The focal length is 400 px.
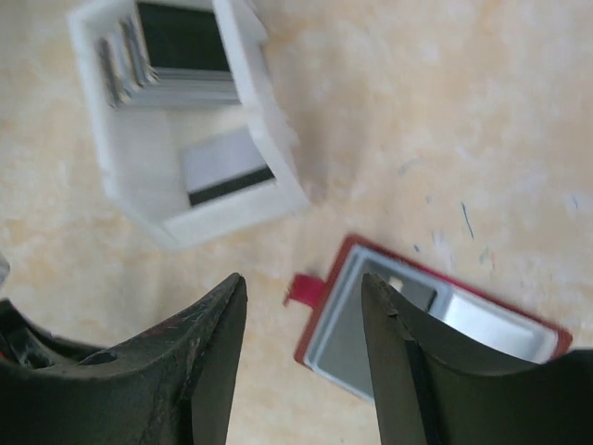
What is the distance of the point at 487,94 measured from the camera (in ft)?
0.88

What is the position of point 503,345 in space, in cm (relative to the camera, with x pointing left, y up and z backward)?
(-13.2, -7.8, -24.7)

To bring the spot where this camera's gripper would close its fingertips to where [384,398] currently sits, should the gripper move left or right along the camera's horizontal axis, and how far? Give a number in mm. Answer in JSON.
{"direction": "right", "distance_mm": 20}

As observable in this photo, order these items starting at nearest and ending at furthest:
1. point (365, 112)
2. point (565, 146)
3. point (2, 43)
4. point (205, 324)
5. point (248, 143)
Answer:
1. point (205, 324)
2. point (565, 146)
3. point (365, 112)
4. point (248, 143)
5. point (2, 43)

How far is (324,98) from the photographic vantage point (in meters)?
0.31

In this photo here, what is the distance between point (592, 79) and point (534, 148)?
0.06 meters

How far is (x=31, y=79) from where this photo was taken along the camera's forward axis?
0.41 meters

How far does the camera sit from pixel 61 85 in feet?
1.30

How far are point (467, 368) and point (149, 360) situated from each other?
55 mm

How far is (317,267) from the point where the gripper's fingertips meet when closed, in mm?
154

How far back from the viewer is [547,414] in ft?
0.13

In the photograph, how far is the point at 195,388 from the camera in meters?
0.08

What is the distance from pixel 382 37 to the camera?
0.29 metres

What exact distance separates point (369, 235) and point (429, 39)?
0.15 metres

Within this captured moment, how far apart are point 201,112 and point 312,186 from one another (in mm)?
119

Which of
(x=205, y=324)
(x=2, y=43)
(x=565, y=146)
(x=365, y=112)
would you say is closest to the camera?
(x=205, y=324)

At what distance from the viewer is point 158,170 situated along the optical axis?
316 mm

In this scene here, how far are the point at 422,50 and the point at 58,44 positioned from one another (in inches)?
13.67

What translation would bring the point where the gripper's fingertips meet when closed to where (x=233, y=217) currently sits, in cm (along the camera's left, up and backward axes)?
(4.8, 2.5, -13.7)

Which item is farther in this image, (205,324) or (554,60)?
(554,60)

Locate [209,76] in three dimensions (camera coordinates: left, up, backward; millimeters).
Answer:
(62, 105, -291)

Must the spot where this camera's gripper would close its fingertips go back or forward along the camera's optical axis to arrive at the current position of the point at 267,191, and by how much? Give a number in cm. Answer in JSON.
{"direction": "forward", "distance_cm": 12.1}

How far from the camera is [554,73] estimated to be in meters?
0.25

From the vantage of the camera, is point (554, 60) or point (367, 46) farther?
point (367, 46)

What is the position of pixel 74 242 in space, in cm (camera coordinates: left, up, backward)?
(20.6, -1.9, -38.1)

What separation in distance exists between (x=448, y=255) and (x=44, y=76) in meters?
0.41
